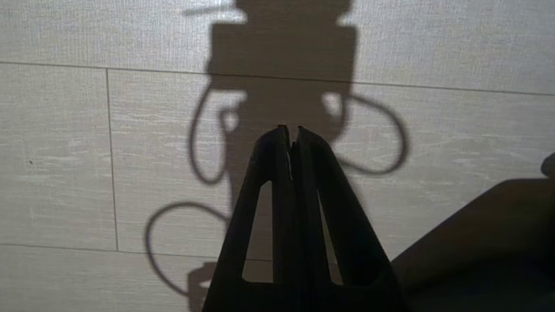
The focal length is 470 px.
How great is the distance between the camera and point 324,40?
0.42m

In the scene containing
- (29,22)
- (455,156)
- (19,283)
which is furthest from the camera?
(19,283)

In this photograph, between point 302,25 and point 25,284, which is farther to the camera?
point 25,284

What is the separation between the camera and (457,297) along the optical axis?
1.540ft

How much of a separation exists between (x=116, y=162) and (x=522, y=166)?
1.319 feet

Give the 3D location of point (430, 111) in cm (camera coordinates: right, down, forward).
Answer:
(14.2, -4.2, 45.0)

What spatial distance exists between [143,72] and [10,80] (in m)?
0.13

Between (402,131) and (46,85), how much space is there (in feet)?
1.11

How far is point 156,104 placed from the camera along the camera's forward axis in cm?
43.6

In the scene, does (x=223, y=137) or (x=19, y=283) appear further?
(x=19, y=283)

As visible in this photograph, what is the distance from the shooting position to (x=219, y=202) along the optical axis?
47.5 centimetres

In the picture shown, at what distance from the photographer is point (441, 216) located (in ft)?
1.61

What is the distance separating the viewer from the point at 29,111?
0.43m

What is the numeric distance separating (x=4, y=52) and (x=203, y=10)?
188 millimetres

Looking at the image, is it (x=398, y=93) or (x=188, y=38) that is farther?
(x=398, y=93)

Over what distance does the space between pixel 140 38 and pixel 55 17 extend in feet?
0.25

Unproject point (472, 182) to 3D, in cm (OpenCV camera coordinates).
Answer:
(19.4, 2.7, 47.9)

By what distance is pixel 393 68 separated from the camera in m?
0.43

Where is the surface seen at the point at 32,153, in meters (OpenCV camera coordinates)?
(-0.245, -0.003, 0.449)

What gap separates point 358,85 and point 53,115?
0.951 feet

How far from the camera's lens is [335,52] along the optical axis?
42.7 centimetres

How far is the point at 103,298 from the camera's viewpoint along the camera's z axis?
514 mm

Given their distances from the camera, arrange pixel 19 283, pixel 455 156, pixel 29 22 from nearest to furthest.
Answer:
pixel 29 22 < pixel 455 156 < pixel 19 283
